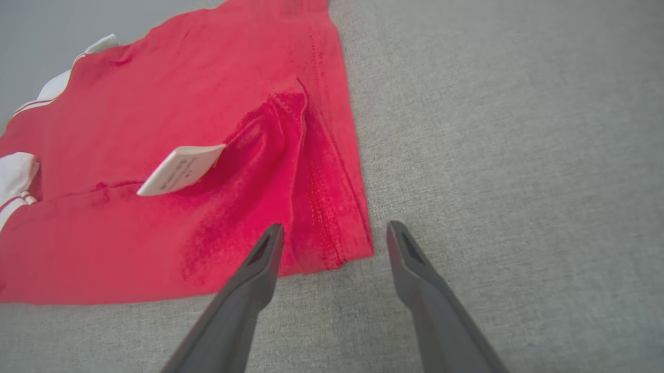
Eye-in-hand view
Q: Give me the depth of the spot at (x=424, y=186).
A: 11.5 centimeters
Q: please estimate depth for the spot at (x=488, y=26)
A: 12.8 centimeters
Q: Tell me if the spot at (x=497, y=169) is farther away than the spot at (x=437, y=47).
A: No
